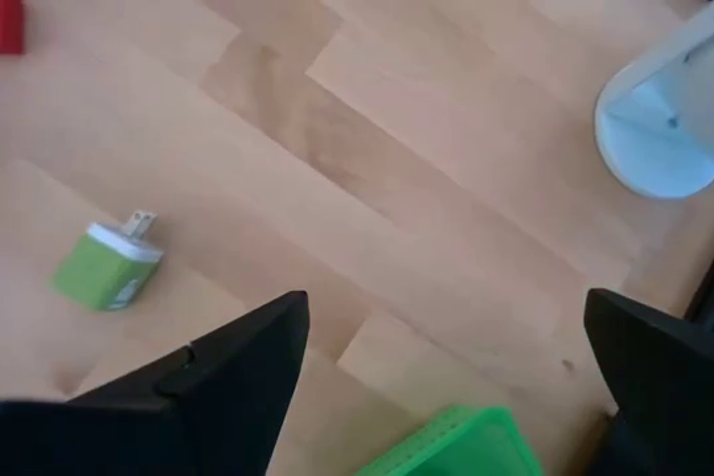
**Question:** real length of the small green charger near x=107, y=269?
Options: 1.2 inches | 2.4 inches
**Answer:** 2.4 inches

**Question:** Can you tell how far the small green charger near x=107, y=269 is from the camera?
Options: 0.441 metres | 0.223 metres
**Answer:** 0.223 metres

